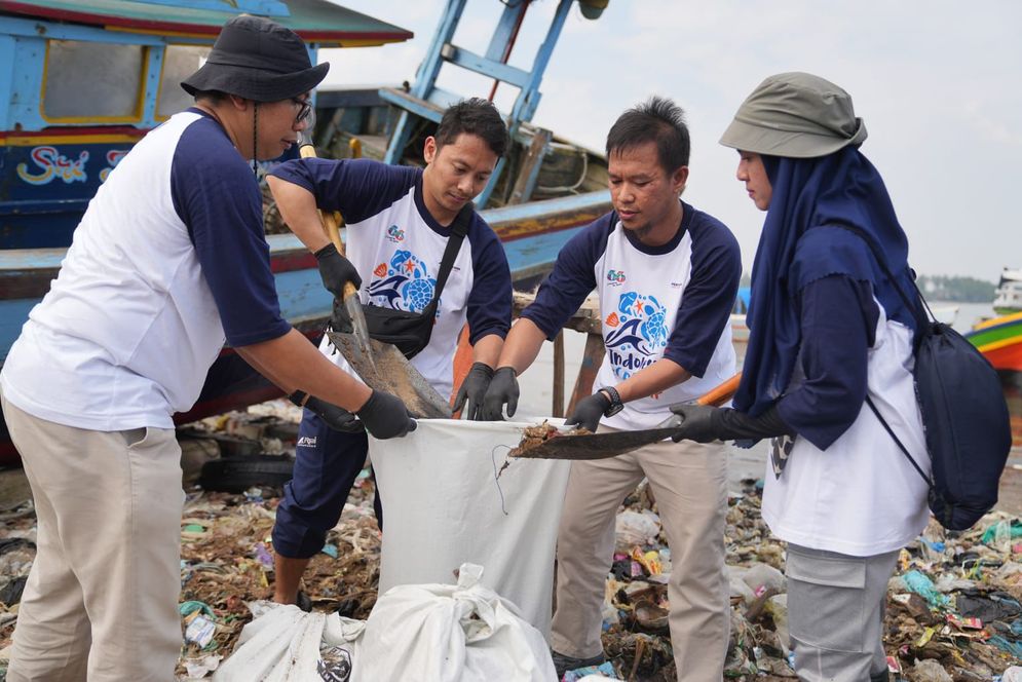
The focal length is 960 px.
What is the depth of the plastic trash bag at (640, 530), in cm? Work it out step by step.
Edge pixels: (615, 530), (660, 530)
Physical size ≈ 22.7 cm
Size in the image = 660 − 615 = 45 px
Distance from the camera = focal length × physical size ÷ size in the image = 960 × 22.7 ÷ 45 = 484.3 cm
